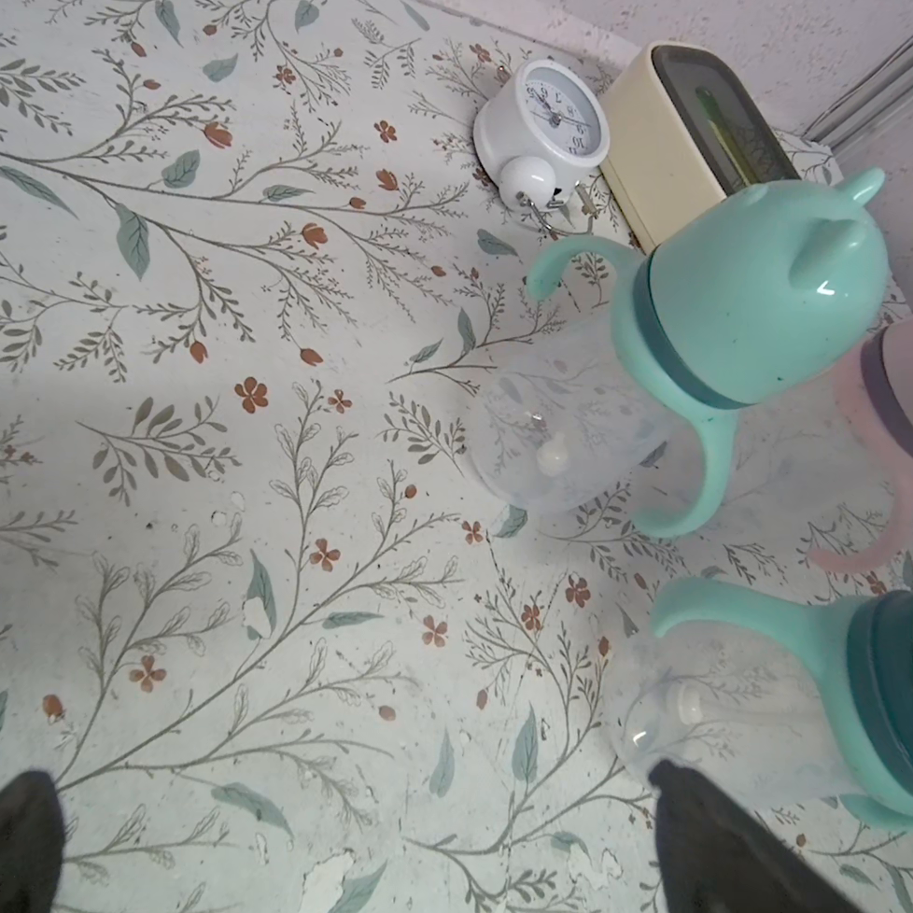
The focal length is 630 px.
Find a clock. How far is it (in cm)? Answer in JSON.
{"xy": [540, 122], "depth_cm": 40.7}
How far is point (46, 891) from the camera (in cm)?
8.9
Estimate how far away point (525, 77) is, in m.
0.394
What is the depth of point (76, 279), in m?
0.276
